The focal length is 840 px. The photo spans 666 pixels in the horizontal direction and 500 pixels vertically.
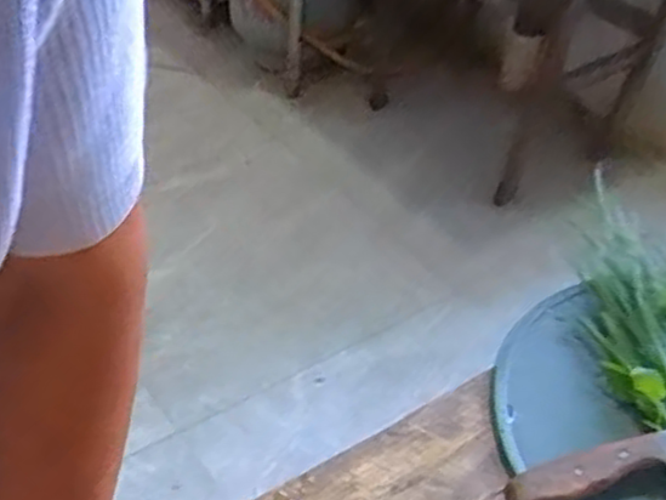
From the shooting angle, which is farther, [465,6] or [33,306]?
[465,6]

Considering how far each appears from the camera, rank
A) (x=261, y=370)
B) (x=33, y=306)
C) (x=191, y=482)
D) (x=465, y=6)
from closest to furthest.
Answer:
(x=33, y=306) < (x=191, y=482) < (x=261, y=370) < (x=465, y=6)

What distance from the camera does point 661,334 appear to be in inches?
28.78

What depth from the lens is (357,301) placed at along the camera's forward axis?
1518 mm

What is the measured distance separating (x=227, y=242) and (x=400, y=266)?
346 mm

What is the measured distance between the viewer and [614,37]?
1.777m

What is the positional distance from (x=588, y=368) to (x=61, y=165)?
557mm

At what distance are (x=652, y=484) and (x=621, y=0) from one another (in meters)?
1.296

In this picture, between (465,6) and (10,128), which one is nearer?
(10,128)

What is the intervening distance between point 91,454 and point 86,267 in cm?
9.2

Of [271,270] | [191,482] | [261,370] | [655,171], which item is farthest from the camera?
[655,171]

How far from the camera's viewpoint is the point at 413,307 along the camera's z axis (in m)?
1.515

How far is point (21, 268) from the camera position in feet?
1.026

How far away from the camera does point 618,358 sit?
28.16 inches

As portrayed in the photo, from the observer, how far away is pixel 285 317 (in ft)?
5.046

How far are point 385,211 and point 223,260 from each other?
33.0 cm

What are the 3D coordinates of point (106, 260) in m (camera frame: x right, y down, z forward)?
(-0.088, 0.004, 0.317)

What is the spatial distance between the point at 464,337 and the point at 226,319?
423 mm

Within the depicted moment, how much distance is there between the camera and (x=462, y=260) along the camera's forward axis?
1.629 m

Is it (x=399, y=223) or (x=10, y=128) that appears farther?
(x=399, y=223)

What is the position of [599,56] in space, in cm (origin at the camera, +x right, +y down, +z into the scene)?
(49.4, -36.3, 179.1)

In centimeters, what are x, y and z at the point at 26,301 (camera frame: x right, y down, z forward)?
(-12.3, 2.0, 32.1)

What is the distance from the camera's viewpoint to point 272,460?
1.307 m
